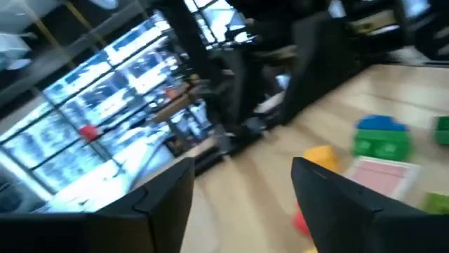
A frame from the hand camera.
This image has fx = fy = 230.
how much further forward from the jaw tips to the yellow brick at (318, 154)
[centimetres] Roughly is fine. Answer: The along-axis distance from the fingertips to the yellow brick at (318, 154) works out to 20 centimeters.
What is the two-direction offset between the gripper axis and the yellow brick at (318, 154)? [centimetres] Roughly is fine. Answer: The sideways and vertical offset from the gripper's axis to the yellow brick at (318, 154) is 13 centimeters to the right and 9 centimeters down.
